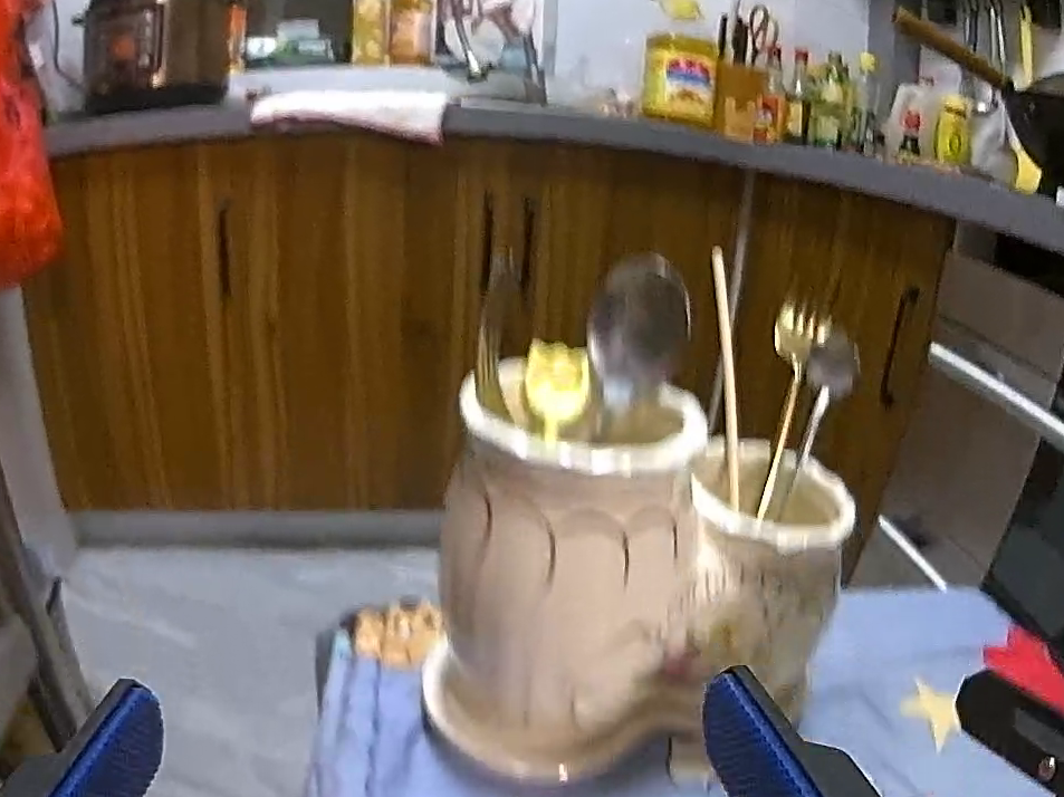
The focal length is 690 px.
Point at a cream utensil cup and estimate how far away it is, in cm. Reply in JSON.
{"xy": [567, 547], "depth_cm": 20.6}
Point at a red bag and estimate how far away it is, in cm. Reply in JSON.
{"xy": [9, 220], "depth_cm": 67.6}
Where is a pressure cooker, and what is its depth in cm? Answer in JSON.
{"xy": [157, 29], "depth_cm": 84.7}
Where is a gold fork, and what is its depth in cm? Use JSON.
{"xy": [803, 326], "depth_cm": 28.2}
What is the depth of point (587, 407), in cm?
24.9
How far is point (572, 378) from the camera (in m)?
0.250
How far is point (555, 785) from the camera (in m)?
0.265
